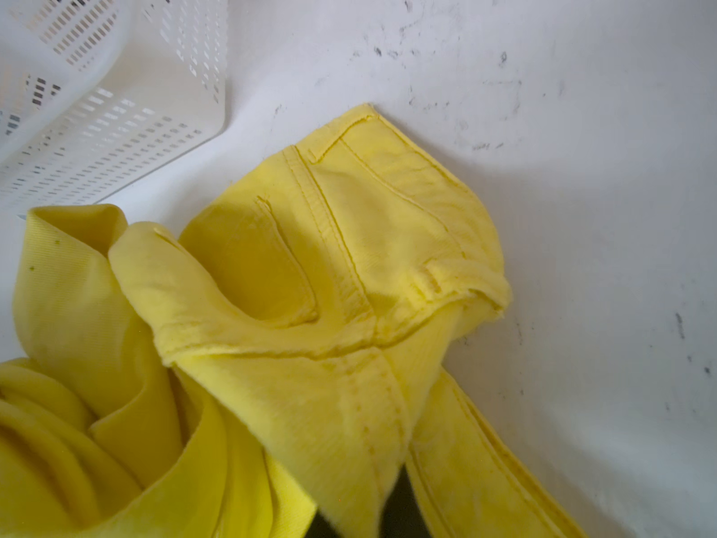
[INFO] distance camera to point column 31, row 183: 28.1 cm
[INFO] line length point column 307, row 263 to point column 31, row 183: 29.6 cm
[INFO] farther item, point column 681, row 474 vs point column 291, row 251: Point column 291, row 251
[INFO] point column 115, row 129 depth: 23.6 cm
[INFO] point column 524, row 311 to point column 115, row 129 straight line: 30.9 cm
